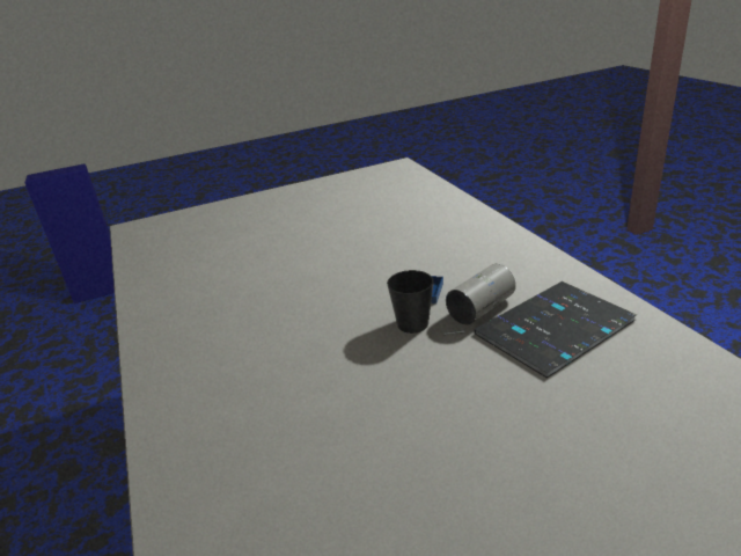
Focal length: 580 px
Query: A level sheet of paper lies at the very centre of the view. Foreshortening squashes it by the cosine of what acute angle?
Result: 60°
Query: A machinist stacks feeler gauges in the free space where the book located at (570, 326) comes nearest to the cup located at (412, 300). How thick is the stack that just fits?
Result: 3.1 in
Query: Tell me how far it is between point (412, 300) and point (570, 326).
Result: 10.3 in
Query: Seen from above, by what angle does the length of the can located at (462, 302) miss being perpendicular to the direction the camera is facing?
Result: 43°
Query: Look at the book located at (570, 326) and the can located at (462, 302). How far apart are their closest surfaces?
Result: 0.5 in
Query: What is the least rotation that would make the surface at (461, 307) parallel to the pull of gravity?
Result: 0°
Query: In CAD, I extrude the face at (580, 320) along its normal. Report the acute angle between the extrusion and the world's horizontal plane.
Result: 90°
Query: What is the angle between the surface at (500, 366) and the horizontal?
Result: 0°
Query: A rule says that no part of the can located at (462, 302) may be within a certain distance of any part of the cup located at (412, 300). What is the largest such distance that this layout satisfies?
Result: 1.1 in
